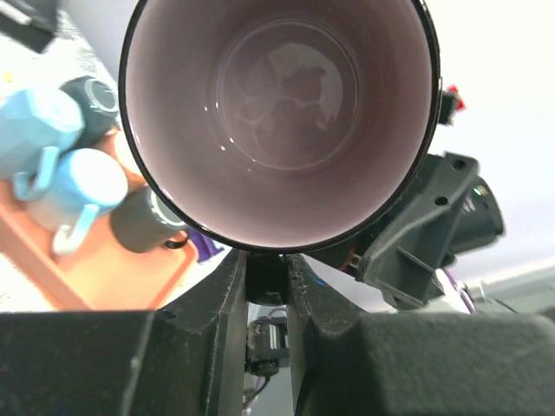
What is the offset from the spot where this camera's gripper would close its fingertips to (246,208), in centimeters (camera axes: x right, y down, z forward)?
(-0.7, -1.9, -2.9)

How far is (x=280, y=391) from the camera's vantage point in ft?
2.39

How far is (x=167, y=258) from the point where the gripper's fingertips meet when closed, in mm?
472

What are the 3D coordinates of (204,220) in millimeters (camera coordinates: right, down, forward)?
(-21, 3, 108)

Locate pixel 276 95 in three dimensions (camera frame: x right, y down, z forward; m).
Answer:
(0.002, -0.046, 0.135)

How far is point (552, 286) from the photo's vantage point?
0.69 m

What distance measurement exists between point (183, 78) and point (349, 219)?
0.07 meters

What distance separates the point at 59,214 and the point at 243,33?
0.38 metres

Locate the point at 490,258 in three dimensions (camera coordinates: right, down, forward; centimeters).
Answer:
(47.7, 10.3, 73.0)

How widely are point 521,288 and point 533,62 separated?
0.45 meters

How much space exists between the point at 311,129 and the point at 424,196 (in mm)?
107

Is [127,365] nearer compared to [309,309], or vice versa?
[127,365]

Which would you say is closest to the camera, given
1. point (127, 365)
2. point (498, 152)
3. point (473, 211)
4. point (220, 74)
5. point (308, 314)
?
point (127, 365)

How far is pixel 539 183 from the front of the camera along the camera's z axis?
63.7cm

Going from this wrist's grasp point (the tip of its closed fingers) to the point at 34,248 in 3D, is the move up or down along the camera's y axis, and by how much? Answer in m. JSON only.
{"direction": "down", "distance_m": 0.024}

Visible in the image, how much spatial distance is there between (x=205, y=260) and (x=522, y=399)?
0.69 metres

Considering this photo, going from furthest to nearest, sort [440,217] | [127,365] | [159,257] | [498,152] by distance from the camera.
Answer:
[498,152], [159,257], [440,217], [127,365]

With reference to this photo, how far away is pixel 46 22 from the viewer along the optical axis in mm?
511

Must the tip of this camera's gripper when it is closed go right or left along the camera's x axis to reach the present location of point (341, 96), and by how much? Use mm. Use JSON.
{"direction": "right", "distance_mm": 28}

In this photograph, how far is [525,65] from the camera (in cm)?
55.4

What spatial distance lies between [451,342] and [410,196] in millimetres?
213

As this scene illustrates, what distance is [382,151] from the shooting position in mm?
112

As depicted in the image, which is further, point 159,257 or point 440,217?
point 159,257

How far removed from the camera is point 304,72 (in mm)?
131

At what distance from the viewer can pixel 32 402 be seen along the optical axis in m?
0.03

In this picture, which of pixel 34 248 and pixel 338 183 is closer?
pixel 338 183

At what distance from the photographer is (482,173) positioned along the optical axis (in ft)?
2.13
